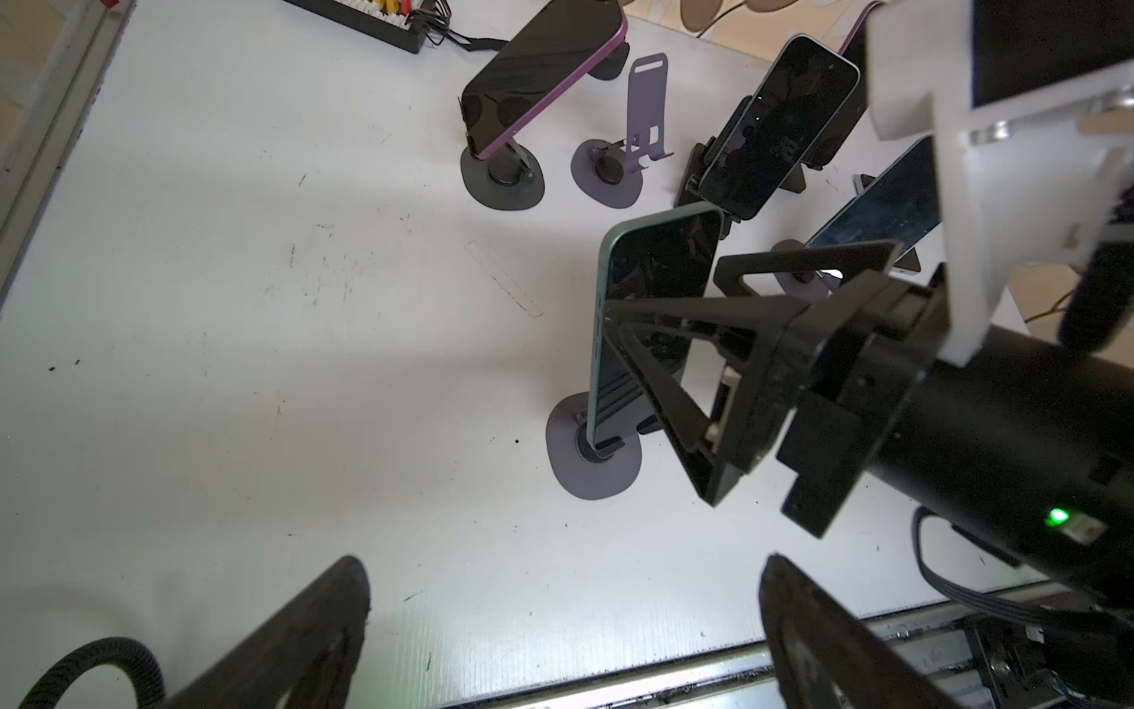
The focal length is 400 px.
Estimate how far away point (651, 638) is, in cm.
29.5
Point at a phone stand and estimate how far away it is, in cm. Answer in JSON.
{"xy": [608, 168], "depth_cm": 43.4}
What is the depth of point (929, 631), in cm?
36.7
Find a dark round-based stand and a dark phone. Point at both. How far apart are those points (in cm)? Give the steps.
Dark round-based stand: at (592, 476), depth ~ 32.0 cm
Dark phone: at (809, 84), depth ~ 35.1 cm
Offset in the image plane ~ 37.1 cm
Depth offset = 35.1 - 32.0 = 3.1 cm
Total distance = sqrt(offset in the image plane**2 + depth offset**2) = sqrt(37.1**2 + 3.1**2) = 37.2 cm
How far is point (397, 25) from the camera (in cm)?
39.5
